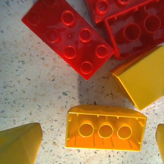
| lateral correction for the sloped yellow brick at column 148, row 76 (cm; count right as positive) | 3.4 |
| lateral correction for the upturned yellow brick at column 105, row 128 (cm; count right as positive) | 0.6 |
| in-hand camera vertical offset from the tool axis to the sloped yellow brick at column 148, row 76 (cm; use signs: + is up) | 3.4 |
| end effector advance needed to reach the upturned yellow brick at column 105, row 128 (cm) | 1.3 |
